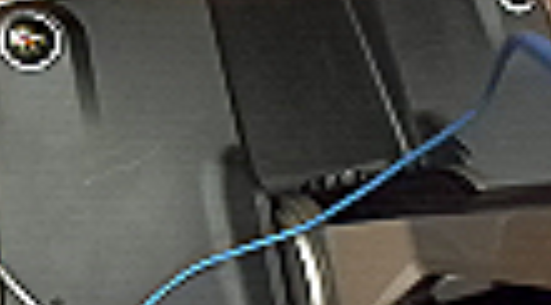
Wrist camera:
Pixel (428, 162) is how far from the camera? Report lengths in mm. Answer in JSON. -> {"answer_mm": 480}
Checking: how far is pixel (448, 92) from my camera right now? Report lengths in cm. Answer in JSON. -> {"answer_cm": 51.2}
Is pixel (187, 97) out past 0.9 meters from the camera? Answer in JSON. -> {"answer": false}
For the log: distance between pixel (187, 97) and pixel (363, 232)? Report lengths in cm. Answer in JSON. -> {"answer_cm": 21.9}
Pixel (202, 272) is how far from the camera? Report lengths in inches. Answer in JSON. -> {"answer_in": 15.1}
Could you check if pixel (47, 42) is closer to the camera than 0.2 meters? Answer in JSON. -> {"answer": false}
